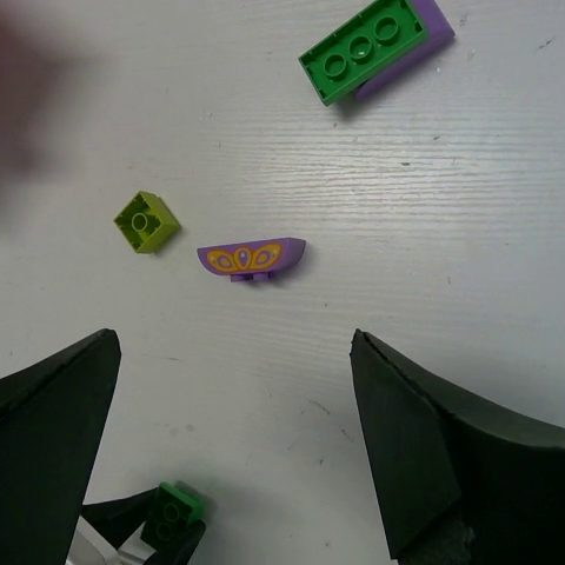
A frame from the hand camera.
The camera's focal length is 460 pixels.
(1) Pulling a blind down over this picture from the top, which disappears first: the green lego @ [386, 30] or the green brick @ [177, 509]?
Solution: the green lego
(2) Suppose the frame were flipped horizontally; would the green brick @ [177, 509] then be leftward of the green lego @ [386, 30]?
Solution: no
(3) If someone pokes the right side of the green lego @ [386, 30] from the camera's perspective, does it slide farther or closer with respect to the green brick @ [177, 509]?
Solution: closer
